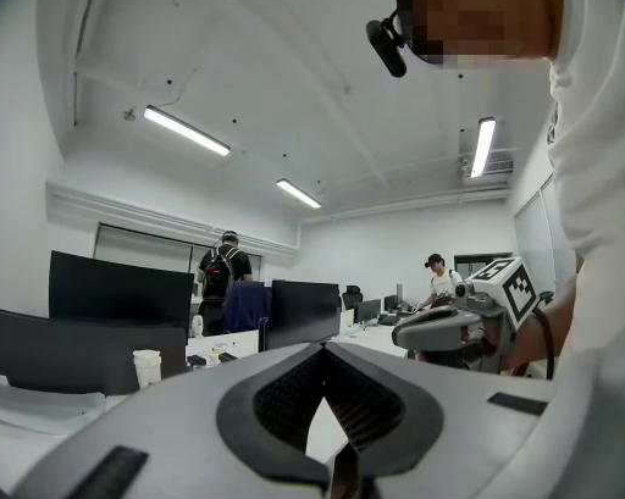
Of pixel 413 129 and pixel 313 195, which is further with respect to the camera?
pixel 313 195

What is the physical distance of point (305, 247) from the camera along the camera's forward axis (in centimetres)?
498.1

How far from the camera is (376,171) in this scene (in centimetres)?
328.2

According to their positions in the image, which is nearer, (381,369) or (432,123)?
(381,369)

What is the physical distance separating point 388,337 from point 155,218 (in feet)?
11.97

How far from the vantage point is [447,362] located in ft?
0.55

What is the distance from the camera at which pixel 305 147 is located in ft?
9.65

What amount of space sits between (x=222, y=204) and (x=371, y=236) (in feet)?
10.89

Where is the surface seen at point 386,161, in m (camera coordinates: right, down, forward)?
(1.384, -1.668, 3.124)

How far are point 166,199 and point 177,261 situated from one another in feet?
4.08

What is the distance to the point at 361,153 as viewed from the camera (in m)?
2.85

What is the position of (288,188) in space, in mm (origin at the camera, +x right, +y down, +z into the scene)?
(-434, -1101, 3215)

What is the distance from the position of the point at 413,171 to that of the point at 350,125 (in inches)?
69.80

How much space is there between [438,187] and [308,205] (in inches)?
128.56

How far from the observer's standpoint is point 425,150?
2.67m

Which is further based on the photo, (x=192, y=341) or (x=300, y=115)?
(x=300, y=115)

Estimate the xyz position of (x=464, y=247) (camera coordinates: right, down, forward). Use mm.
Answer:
(2903, -41, 2900)

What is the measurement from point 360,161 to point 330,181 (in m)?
0.88

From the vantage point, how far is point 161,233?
2962mm

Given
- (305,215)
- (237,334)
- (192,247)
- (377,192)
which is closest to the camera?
(237,334)

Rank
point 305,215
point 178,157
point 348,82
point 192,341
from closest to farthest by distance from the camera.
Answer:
point 192,341 → point 348,82 → point 178,157 → point 305,215

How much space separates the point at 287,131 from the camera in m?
2.60

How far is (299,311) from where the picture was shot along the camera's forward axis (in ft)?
2.99
